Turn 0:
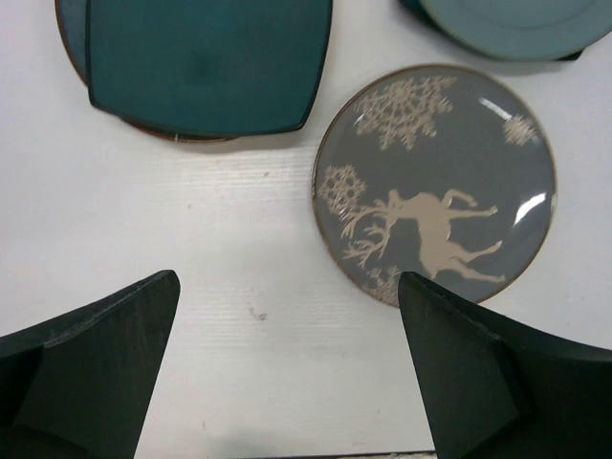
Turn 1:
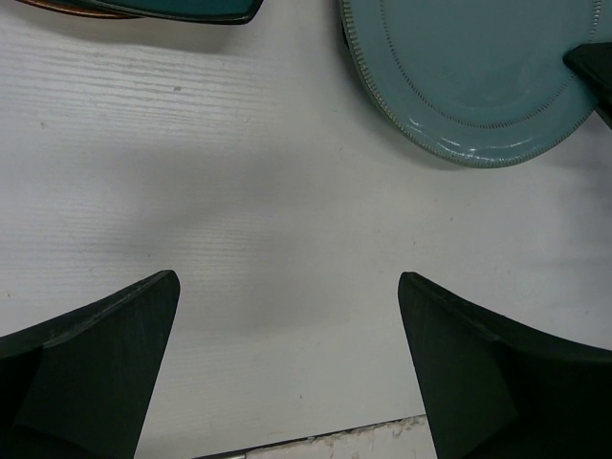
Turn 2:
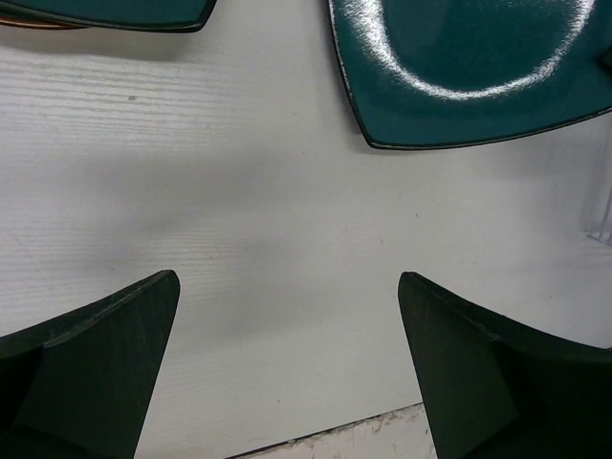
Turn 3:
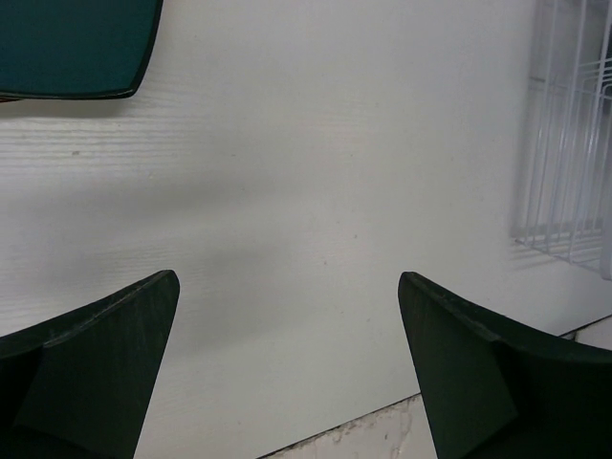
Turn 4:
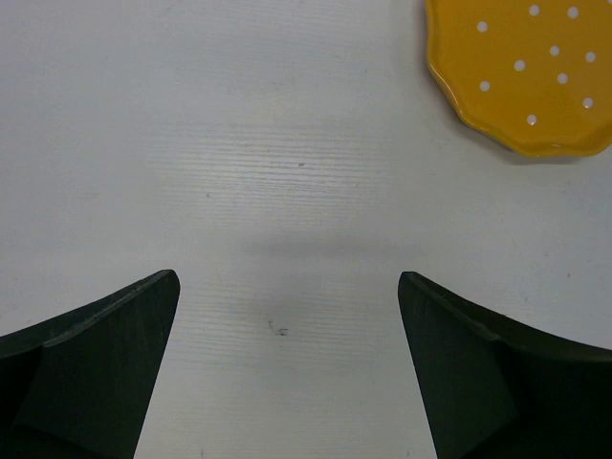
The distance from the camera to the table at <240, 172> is 283 millimetres.
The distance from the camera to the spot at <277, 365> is 291 millimetres.
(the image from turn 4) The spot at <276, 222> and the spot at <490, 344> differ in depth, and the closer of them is the spot at <490, 344>.
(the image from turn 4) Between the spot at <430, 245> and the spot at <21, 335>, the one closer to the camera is the spot at <21, 335>.
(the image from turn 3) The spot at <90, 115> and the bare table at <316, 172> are 168 millimetres apart.
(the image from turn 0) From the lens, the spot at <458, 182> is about 332 millimetres away.
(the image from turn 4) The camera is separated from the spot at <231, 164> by 283 millimetres.
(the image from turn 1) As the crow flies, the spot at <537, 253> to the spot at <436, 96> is 200 millimetres.
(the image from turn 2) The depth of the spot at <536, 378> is 62 millimetres.
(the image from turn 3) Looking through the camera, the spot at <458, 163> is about 399 millimetres away.
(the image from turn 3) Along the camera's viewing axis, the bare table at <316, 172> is 315 millimetres out.
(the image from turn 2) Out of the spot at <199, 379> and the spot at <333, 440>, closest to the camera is the spot at <199, 379>.
